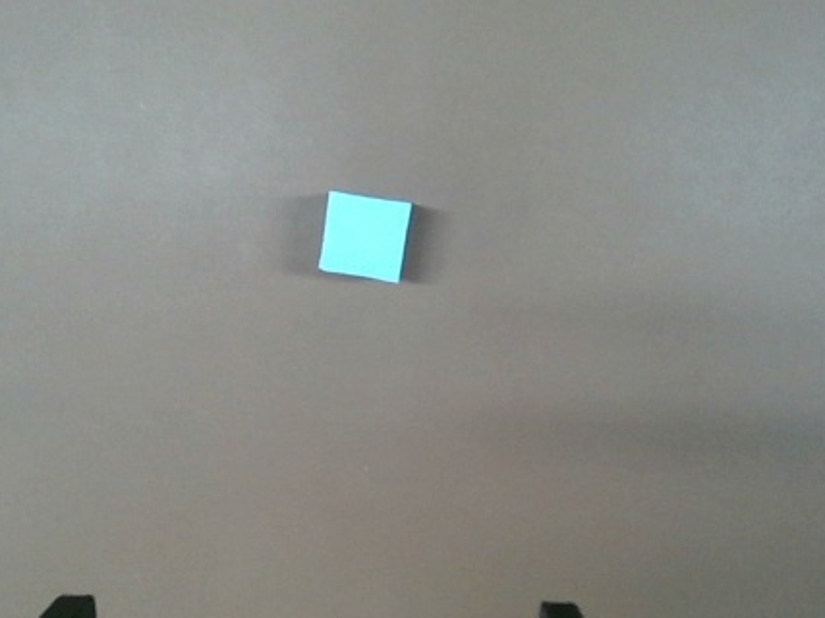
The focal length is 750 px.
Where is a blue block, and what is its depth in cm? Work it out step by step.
Location: (366, 228)
Opposite edges: (325, 231), (403, 242)
Span in pixels = sqrt((403 - 325)^2 + (242 - 231)^2) = 79 px
Physical span ≈ 5.8 cm
Distance from the camera = focal length * physical span / span in pixels = 750 * 5.8 / 79 = 55.1 cm
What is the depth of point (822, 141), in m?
0.580
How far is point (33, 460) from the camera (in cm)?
65.8
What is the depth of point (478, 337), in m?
0.620
